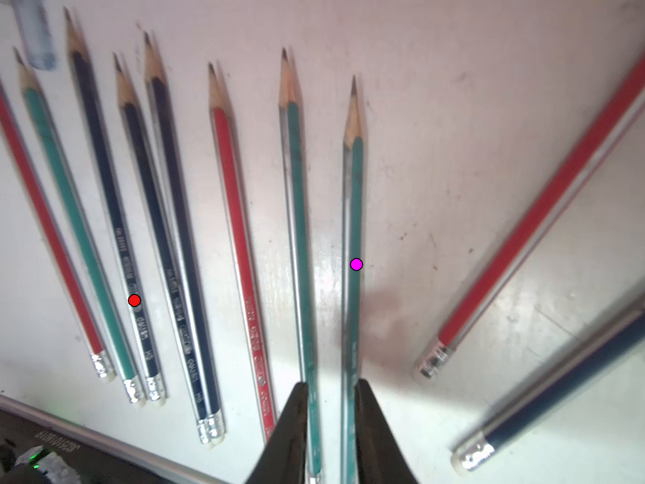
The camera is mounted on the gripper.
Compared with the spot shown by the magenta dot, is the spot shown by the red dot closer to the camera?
Nope.
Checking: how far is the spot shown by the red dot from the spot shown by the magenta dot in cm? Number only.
12.4
